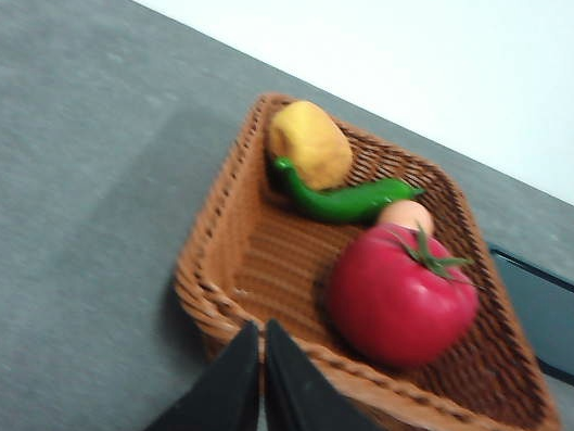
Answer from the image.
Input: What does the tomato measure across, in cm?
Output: 7
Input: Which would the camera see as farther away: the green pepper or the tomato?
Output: green pepper
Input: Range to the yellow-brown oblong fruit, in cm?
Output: 36
